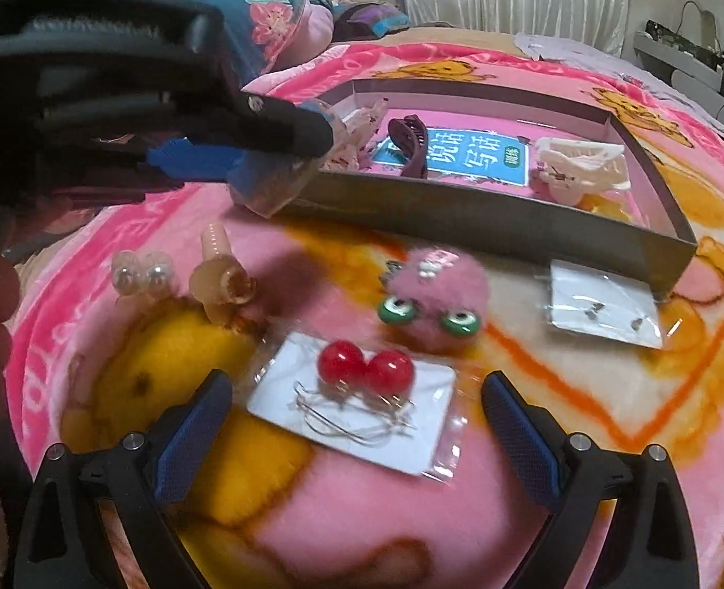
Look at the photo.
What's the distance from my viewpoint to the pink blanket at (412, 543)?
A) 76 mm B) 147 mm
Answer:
A
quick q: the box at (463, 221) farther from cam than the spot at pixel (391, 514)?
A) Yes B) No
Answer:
A
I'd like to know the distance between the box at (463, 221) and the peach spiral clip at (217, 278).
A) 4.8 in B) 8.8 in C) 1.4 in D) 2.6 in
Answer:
A
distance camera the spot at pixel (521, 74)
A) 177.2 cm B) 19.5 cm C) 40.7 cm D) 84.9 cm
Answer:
C
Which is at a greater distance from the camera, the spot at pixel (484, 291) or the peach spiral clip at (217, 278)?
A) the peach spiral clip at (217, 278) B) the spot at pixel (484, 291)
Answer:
A
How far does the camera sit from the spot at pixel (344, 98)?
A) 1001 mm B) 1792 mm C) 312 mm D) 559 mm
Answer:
C
